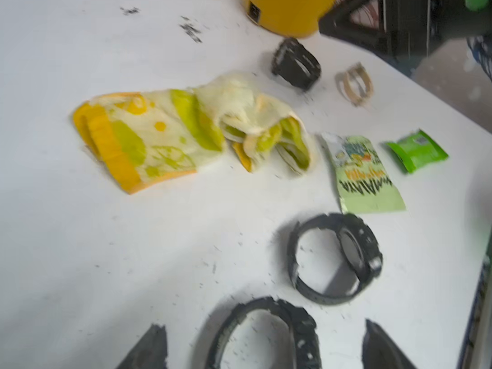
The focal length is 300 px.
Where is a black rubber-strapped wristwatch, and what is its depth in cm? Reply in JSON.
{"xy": [350, 228], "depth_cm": 27.1}
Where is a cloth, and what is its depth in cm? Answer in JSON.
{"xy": [154, 133], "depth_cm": 31.9}
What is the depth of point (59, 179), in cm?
27.6
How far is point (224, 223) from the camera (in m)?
0.29
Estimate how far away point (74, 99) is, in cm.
33.6
